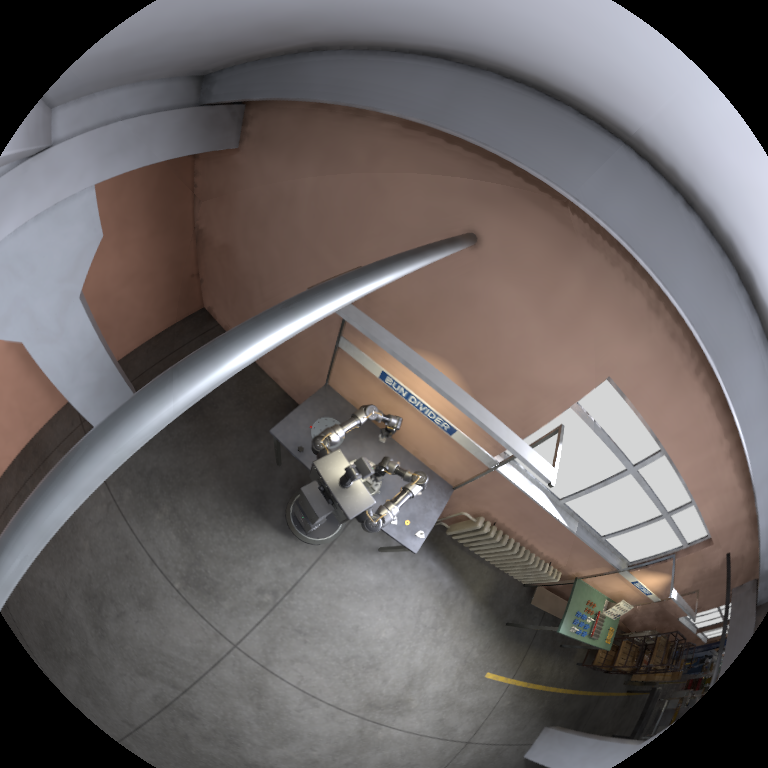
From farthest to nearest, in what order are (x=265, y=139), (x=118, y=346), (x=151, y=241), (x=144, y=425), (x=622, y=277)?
(x=118, y=346) → (x=151, y=241) → (x=265, y=139) → (x=622, y=277) → (x=144, y=425)

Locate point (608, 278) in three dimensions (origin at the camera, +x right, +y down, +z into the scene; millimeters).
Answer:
(896, -421, 752)

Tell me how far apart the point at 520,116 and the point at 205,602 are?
3.49m

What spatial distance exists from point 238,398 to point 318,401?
129.1cm

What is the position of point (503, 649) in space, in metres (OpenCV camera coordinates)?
(1.417, 3.149, 1.838)

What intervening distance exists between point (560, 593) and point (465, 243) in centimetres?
415.2

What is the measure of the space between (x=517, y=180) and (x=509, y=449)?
1.09 m

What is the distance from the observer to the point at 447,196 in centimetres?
95.5

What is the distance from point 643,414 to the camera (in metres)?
0.90

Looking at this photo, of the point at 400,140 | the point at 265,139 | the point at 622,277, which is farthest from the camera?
the point at 265,139

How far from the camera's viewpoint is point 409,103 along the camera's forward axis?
50.1 cm

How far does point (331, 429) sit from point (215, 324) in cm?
289.4

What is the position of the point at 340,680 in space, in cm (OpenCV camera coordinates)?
(-40.5, 276.1, 137.4)

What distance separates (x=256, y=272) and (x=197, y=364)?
220.1cm

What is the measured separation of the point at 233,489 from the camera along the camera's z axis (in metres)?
2.20

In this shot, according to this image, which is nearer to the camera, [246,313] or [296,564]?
[296,564]

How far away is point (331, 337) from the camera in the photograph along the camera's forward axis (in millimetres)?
1959

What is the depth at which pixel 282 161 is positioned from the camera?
1239mm

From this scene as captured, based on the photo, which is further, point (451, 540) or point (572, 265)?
point (451, 540)

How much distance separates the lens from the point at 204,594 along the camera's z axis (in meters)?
1.51

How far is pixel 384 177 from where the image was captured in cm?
103.9

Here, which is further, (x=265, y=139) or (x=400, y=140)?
(x=265, y=139)

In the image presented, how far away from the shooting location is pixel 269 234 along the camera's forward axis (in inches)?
66.76
